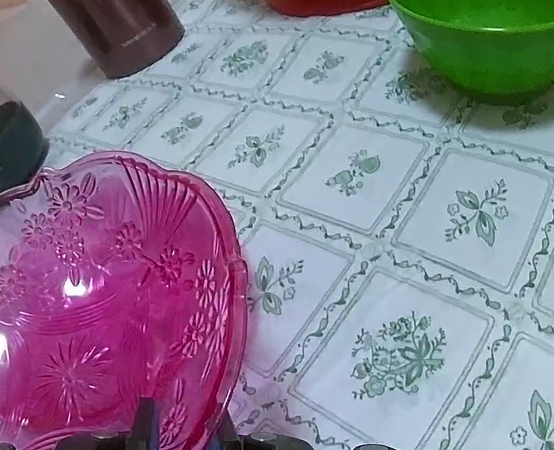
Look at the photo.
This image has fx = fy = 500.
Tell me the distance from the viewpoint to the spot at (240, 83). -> 44.9cm
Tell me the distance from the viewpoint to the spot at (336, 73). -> 40.9cm
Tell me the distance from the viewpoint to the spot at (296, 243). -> 30.8cm
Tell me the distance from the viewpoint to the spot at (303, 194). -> 33.3cm
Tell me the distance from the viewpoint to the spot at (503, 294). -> 24.1cm
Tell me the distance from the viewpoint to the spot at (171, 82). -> 49.2cm
